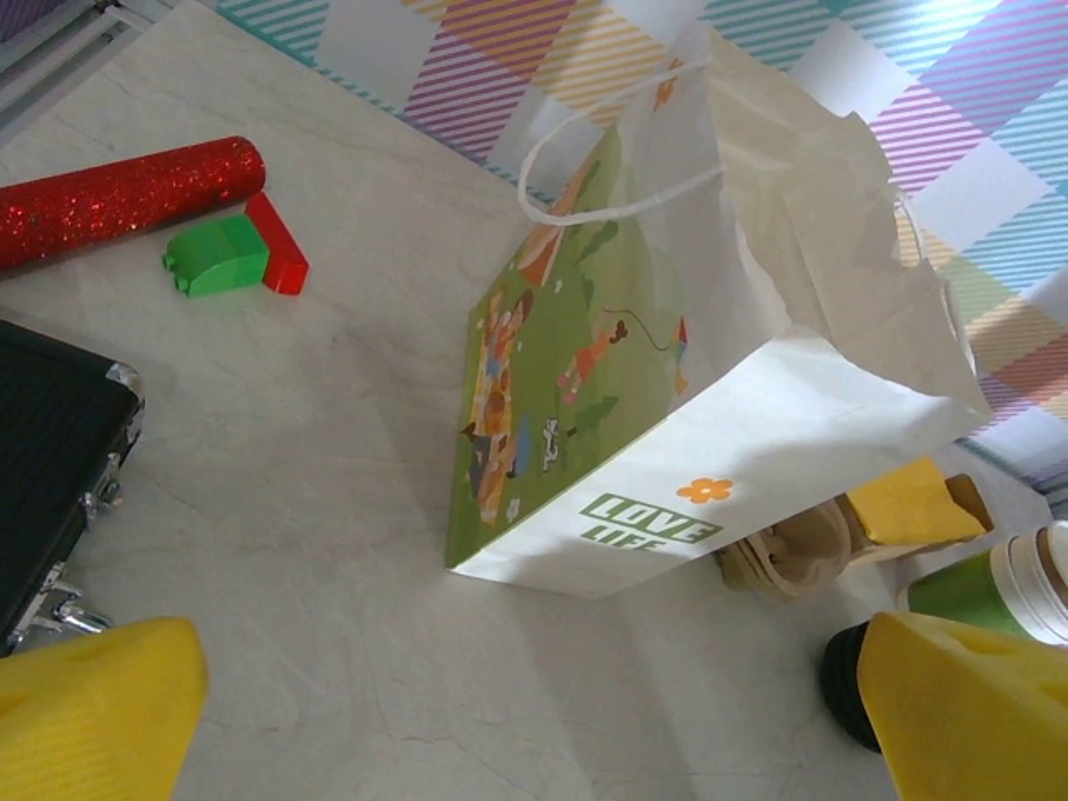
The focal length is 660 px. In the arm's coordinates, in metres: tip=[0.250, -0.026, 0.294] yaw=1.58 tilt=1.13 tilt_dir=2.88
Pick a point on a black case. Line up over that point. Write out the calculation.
Black case: pixel (72, 404)
Going straight down, the gripper lands at: (223, 791)
Error right in the image ≈ -0.105 m
Error up in the image ≈ 0.136 m
Image right, in the arm's axes = (cos(yaw), sin(yaw)) = (cos(1.58), sin(1.58)) = (-0.009, 1.000)
Image up, in the arm's axes = (-sin(yaw), cos(yaw)) = (-1.000, -0.009)
Move = error right · image right + error up · image up = -0.105 · (-0.009, 1.000) + 0.136 · (-1.000, -0.009) = (-0.135, -0.106) m
New position = tip + move = (0.250, -0.026) + (-0.135, -0.106) = (0.115, -0.132) m
Length of the move = √((-0.135)² + (-0.106)²) = 0.172 m
Lined up already (within 0.02 m)? 0.172 ≥ 0.02, so no
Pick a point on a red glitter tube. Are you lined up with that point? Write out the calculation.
Red glitter tube: pixel (54, 216)
Going straight down, the gripper lands at: (223, 791)
Error right in the image ≈ -0.155 m
Error up in the image ≈ 0.257 m
Image right, in the arm's axes = (cos(yaw), sin(yaw)) = (cos(1.58), sin(1.58)) = (-0.009, 1.000)
Image up, in the arm's axes = (-sin(yaw), cos(yaw)) = (-1.000, -0.009)
Move = error right · image right + error up · image up = -0.155 · (-0.009, 1.000) + 0.257 · (-1.000, -0.009) = (-0.256, -0.157) m
New position = tip + move = (0.250, -0.026) + (-0.256, -0.157) = (-0.006, -0.183) m
Length of the move = √((-0.256)² + (-0.157)²) = 0.300 m
Lined up (within 0.02 m)? 0.300 ≥ 0.02, so no
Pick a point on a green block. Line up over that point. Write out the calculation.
Green block: pixel (217, 257)
Going straight down, the gripper lands at: (223, 791)
Error right in the image ≈ -0.074 m
Error up in the image ≈ 0.274 m
Image right, in the arm's axes = (cos(yaw), sin(yaw)) = (cos(1.58), sin(1.58)) = (-0.009, 1.000)
Image up, in the arm's axes = (-sin(yaw), cos(yaw)) = (-1.000, -0.009)
Move = error right · image right + error up · image up = -0.074 · (-0.009, 1.000) + 0.274 · (-1.000, -0.009) = (-0.273, -0.076) m
New position = tip + move = (0.250, -0.026) + (-0.273, -0.076) = (-0.023, -0.102) m
Length of the move = √((-0.273)² + (-0.076)²) = 0.283 m
Lined up already (within 0.02 m)? 0.283 ≥ 0.02, so no
